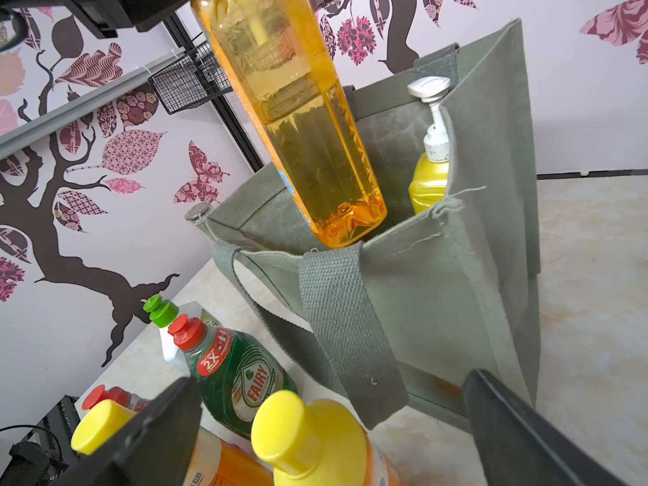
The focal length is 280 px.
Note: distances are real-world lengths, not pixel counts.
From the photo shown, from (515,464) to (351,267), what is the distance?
0.254ft

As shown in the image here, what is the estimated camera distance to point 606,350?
29.0 centimetres

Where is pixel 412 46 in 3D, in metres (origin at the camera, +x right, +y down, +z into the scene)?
(0.167, -0.346, 0.508)

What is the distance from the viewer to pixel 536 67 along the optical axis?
43.5 centimetres

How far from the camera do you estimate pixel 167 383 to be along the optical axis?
0.548 metres

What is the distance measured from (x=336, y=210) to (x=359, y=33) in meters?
0.478

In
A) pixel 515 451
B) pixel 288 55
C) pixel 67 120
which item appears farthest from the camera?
pixel 67 120

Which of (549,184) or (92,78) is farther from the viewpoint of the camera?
(92,78)

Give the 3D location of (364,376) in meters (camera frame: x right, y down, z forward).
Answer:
(0.022, 0.066, 0.151)

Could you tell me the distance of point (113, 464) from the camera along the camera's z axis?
65 millimetres

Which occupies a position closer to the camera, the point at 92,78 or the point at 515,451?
the point at 515,451

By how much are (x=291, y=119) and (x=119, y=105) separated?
70.9cm

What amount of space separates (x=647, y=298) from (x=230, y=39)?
18.67 inches

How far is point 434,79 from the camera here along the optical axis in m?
0.239

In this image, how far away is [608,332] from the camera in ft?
0.981

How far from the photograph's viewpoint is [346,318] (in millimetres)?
134

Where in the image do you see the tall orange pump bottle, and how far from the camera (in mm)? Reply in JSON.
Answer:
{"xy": [311, 132], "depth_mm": 205}

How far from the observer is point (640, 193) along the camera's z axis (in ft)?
1.269
